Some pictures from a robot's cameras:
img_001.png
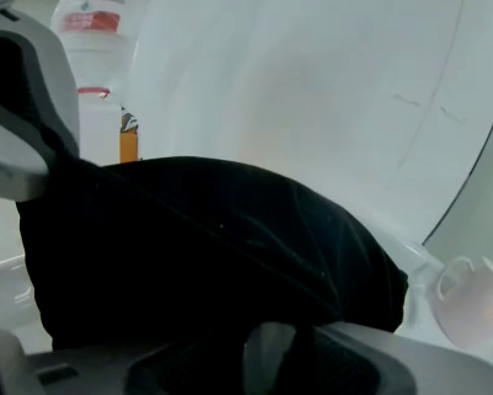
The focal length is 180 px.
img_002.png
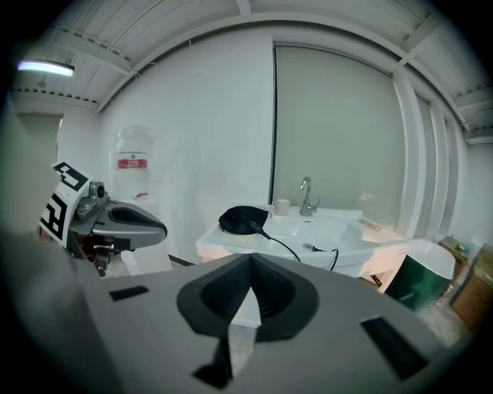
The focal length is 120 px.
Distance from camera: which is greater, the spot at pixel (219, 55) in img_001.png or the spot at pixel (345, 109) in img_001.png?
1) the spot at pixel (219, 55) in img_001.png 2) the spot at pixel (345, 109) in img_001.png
1
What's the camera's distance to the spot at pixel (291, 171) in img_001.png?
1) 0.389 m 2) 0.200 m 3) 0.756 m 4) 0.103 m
1
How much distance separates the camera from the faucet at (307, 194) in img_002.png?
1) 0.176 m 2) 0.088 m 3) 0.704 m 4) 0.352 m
3
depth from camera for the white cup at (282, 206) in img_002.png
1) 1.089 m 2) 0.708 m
2
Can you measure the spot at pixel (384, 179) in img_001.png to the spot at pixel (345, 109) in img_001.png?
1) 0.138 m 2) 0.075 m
1
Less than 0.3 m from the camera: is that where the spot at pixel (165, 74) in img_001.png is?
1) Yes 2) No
2
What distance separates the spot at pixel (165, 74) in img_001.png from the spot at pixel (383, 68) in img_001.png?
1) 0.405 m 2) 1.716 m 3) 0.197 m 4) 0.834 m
4
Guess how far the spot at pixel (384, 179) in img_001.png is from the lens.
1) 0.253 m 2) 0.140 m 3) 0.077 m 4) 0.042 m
1
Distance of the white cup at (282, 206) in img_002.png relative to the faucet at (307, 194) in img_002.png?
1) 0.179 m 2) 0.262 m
1
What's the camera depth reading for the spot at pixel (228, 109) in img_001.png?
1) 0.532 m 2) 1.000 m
1
